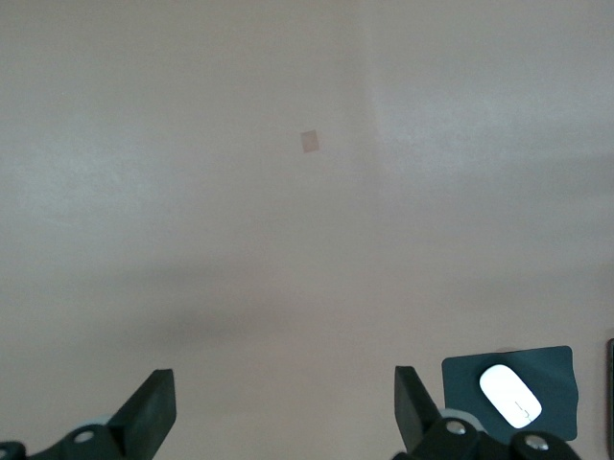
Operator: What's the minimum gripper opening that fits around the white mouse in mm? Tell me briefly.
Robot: The true width of the white mouse is 58 mm.
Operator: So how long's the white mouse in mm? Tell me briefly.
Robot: Judging from the image, the white mouse is about 107 mm long.
